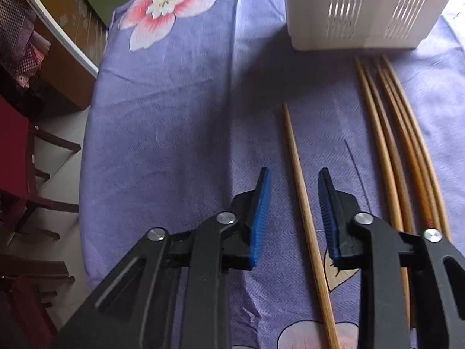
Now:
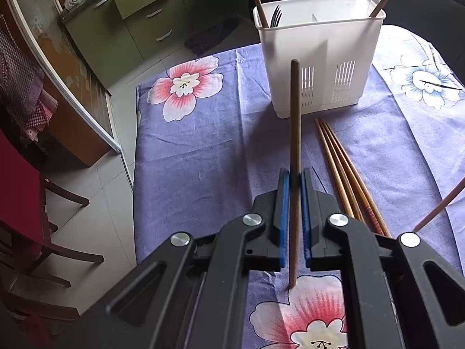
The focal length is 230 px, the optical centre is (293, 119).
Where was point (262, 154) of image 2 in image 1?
[259, 106]
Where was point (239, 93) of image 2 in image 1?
[236, 11]
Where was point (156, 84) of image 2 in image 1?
[133, 5]
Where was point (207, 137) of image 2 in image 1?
[178, 73]
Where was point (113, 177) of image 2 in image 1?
hidden
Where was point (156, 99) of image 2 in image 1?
[127, 23]
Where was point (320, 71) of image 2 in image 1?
out of view
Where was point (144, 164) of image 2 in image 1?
[94, 113]
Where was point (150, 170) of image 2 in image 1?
[98, 121]
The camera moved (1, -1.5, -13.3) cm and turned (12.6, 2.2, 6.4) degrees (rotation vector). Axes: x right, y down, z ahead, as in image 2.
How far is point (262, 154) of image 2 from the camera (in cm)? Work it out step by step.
Match in image 1: (259, 106)
Lens distortion: small
Without the rotation = (259, 106) rotated by (-12.6, -2.2, -6.4) degrees = (251, 161)
Parallax in x = 251 − 262 = -11 px
Pixels from centre = 251 − 293 = -42 px
Depth = (focal length × move right − pixels from centre × move ahead) / parallax = (230 × 1 − (-42) × (-13.3)) / (-11) = (230 − 558.6) / (-11) = -328.6 / (-11) = 29.9 cm
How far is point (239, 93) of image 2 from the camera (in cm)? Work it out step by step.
Match in image 1: (236, 11)
Lens distortion: too large to triangulate
Depth ≈ 37.4 cm
